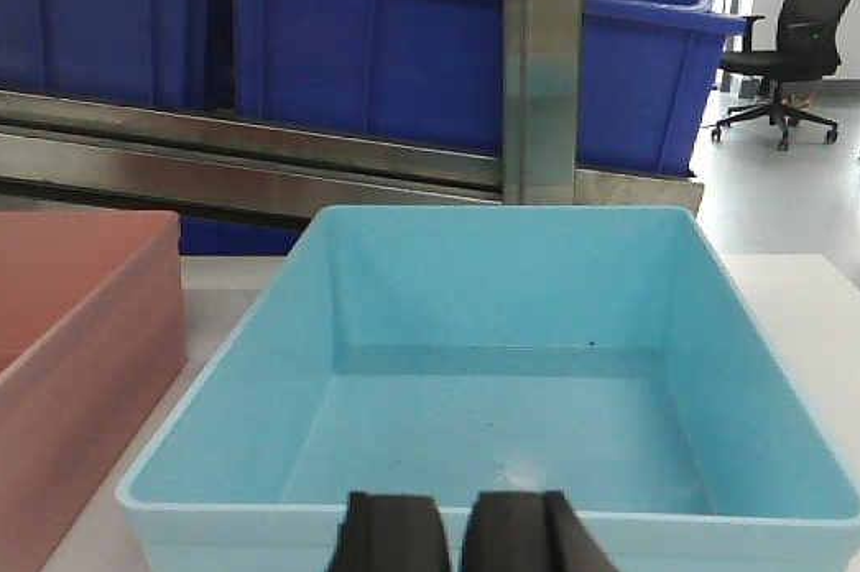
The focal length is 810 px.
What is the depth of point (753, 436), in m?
0.358
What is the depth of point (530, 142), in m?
0.664
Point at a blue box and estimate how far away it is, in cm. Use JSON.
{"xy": [500, 406], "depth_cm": 48.7}
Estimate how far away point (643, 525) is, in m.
0.252
